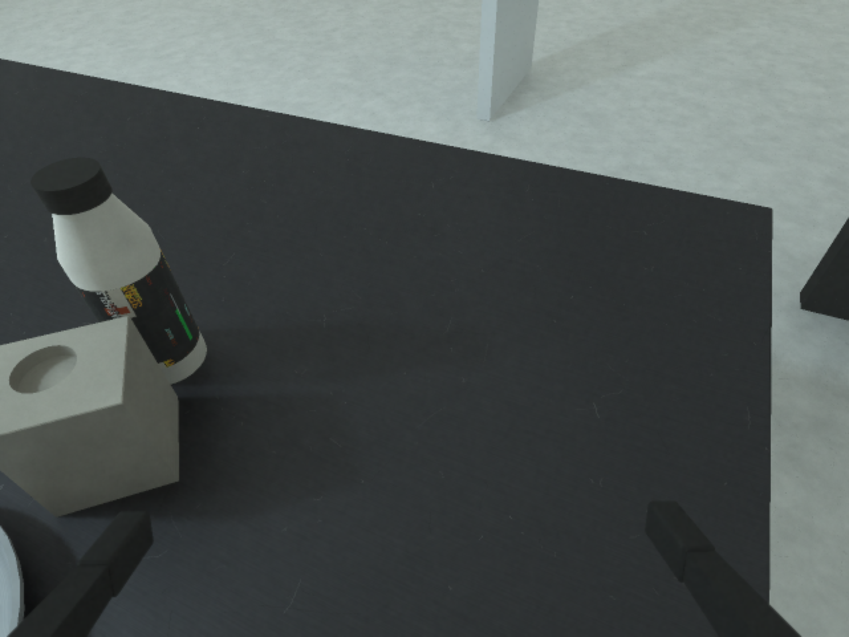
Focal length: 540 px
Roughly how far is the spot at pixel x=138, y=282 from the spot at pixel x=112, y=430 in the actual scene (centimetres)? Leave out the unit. 7.9
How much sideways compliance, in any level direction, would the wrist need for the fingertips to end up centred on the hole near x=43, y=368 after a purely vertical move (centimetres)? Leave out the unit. 20.8
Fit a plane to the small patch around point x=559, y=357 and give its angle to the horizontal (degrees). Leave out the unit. 0
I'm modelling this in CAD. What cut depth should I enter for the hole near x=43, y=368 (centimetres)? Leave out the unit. 0.7
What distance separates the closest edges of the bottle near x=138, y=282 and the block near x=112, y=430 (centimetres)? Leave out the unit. 1.2
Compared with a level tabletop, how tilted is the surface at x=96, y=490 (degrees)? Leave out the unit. 90
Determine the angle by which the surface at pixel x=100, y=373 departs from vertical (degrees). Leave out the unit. 90
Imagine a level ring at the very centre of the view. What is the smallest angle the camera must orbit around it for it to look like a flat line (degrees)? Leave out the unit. 46
